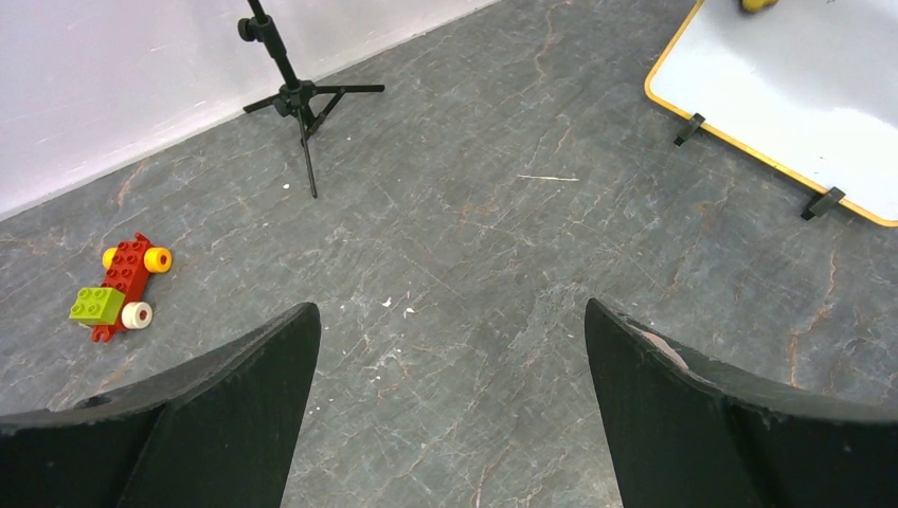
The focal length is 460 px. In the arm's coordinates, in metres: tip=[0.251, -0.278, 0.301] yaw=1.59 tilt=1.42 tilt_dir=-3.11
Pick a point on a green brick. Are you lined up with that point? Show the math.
Green brick: pixel (97, 304)
Where the gripper would land if lowered straight down: (475, 446)
Gap right in the picture ~ -0.354 m
Gap up in the picture ~ 0.123 m
Picture right, in the arm's axes = (cos(yaw), sin(yaw)) = (cos(1.59), sin(1.59)) = (-0.019, 1.000)
Picture up, in the arm's axes = (-sin(yaw), cos(yaw)) = (-1.000, -0.019)
Move = gap right * picture right + gap up * picture up = -0.354 * (-0.019, 1.000) + 0.123 * (-1.000, -0.019) = (-0.116, -0.356) m
Goal = tip + move = (0.251, -0.278) + (-0.116, -0.356) = (0.135, -0.634) m
Distance to move = sqrt((-0.116)**2 + (-0.356)**2) = 0.374 m
Lined up (within 0.02 m)? 0.374 >= 0.02, so no
